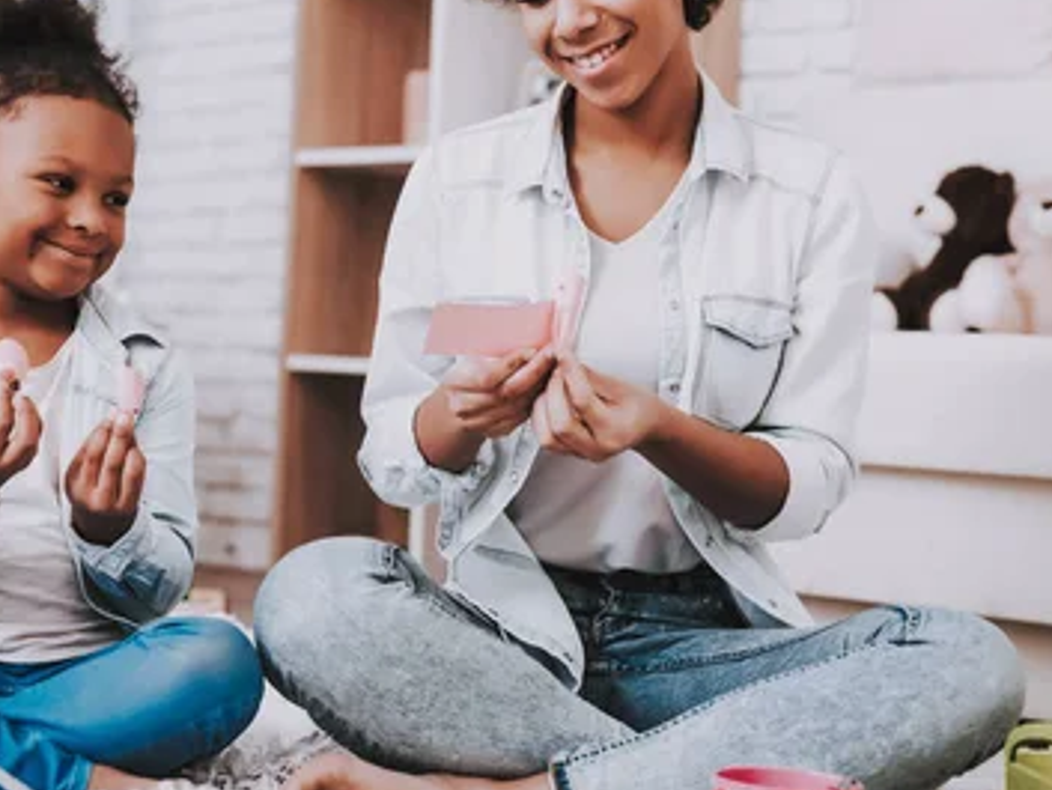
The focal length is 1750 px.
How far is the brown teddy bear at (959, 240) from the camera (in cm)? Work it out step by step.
Endpoints: (877, 307), (1013, 177)
Actual size: about 28.2 cm
Apparent size = sqrt((1013 - 877)^2 + (307 - 177)^2) = 188 px
Depth = focal length * actual size / apparent size = 1750 * 28.2 / 188 = 262.5 cm
